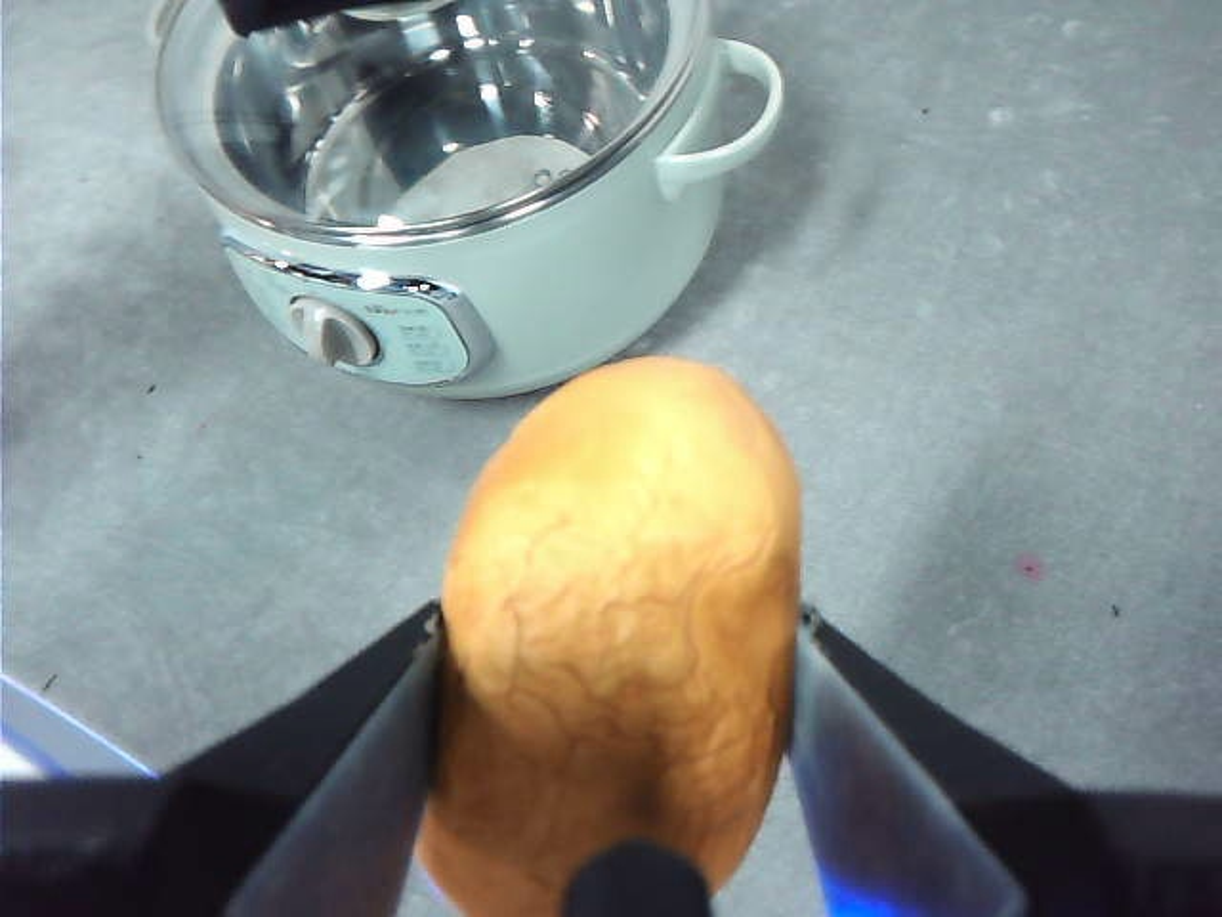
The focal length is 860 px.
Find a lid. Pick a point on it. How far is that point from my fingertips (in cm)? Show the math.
Where the fingertips would meet: at (625, 622), depth ≈ 13.4 cm
Lid: at (422, 119), depth ≈ 46.4 cm
Ahead = object depth − fingertip depth = 46.4 − 13.4 = 33.0 cm
Right of the fingertips ≈ -10.9 cm
Down from the fingertips ≈ -20.7 cm
Distance = √(ahead² + right² + down²) = √(33.0² + (-10.9)² + (-20.7)²) = 40.5 cm
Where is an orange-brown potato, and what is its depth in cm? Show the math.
Pixel: (621, 591)
Opposite edges: (447, 625), (791, 658)
Span in the image = √((791 − 447)² + (658 − 625)²) = 346 px
True span ≈ 4.5 cm
Depth = focal length × true span ÷ span in the image = 860 × 4.5 ÷ 346 = 11.2 cm
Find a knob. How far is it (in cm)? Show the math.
Pixel: (333, 333)
Opposite edges: (290, 314), (375, 357)
Span in the image = √((375 − 290)² + (357 − 314)²) = 95 px
True span ≈ 4.0 cm
Depth = focal length × true span ÷ span in the image = 860 × 4.0 ÷ 95 = 36.2 cm
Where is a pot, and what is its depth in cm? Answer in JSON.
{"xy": [464, 191], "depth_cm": 47.4}
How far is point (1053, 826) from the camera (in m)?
0.067
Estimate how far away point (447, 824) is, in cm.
11.2
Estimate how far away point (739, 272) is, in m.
0.460
